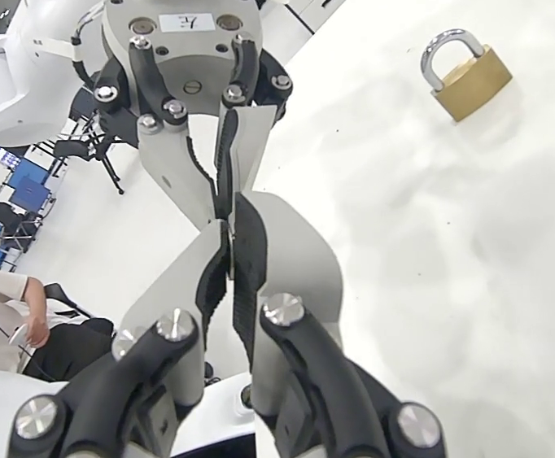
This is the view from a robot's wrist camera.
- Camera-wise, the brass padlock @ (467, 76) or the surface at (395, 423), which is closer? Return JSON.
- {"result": "surface at (395, 423)"}
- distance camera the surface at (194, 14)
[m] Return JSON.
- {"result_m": 0.164}
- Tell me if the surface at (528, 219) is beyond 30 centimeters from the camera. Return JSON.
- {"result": false}
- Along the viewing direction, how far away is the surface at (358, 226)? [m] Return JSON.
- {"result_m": 0.323}
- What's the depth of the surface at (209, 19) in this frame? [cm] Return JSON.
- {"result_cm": 16.5}
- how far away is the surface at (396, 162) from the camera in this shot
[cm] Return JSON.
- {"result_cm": 32.5}
